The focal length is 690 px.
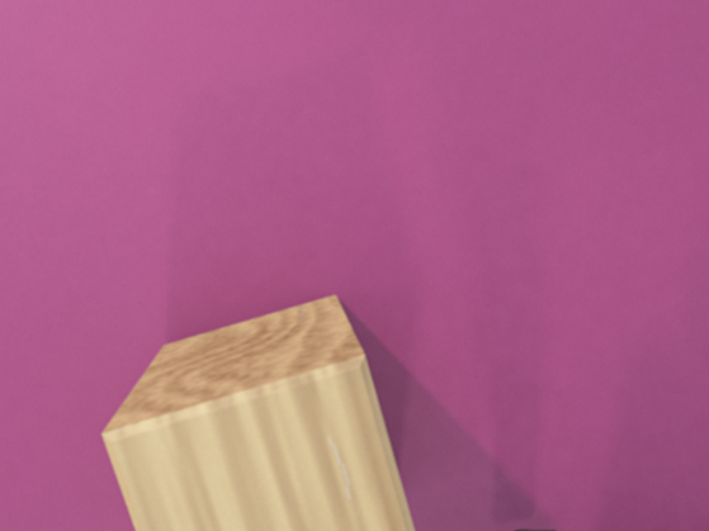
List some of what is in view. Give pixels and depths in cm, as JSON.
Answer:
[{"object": "block", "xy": [264, 455], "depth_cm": 7.3}]

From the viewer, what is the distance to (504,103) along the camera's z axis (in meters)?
0.11

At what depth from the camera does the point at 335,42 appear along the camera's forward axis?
0.11 meters

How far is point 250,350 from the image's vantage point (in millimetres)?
90

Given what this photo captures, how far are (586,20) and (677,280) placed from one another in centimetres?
4.7

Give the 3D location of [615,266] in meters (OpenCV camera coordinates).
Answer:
(0.044, 0.000, 0.118)

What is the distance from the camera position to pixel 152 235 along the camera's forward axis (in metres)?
0.11

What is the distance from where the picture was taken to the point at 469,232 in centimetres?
11.5

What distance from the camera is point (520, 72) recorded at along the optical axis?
0.11 metres

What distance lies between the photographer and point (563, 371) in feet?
0.39

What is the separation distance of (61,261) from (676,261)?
10.2cm

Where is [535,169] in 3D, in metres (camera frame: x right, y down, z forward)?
(0.030, -0.016, 0.115)

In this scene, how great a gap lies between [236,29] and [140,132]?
0.02 meters

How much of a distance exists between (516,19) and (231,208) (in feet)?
0.18

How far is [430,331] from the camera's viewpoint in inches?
4.57
